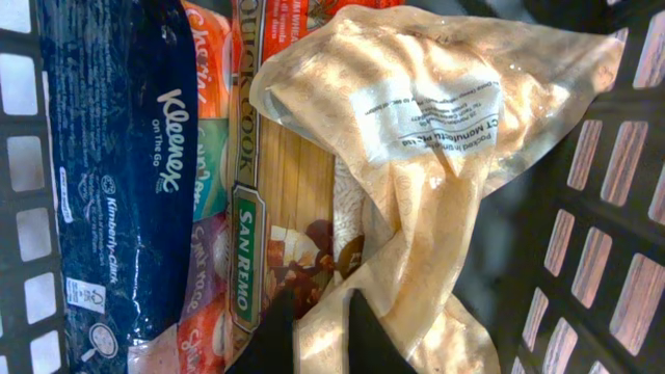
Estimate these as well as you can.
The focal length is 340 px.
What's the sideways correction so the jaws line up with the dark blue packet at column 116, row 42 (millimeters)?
Left by 84 millimeters
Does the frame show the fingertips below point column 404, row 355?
No
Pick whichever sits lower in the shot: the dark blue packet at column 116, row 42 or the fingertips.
The fingertips
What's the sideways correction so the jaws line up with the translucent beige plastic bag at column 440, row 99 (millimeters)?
Right by 42 millimeters
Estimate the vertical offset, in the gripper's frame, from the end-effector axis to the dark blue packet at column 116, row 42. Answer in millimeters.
Up by 66 millimeters
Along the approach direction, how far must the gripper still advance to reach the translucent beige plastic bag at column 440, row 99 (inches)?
2.5 inches
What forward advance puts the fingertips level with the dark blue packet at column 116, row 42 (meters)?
0.072 meters
